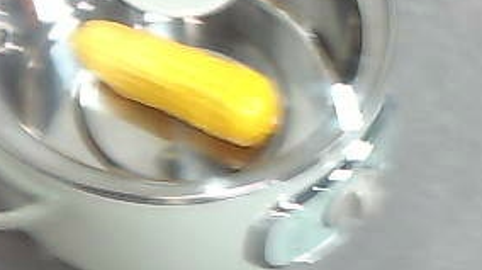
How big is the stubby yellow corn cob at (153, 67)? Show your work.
Real size: about 13.5 cm
Opposite edges: (73, 32), (277, 122)
Size in the image = sqrt((277 - 73)^2 + (122 - 32)^2) = 223 px
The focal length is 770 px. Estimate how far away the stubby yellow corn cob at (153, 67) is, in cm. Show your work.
Distance = focal length * real size / size in the image = 770 * 13.5 / 223 = 46.6 cm
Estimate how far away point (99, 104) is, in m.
0.478
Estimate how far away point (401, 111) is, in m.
0.571
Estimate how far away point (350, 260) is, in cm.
51.6
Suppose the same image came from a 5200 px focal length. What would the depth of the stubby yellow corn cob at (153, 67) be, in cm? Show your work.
Distance = focal length * real size / size in the image = 5200 * 13.5 / 223 = 314.8 cm
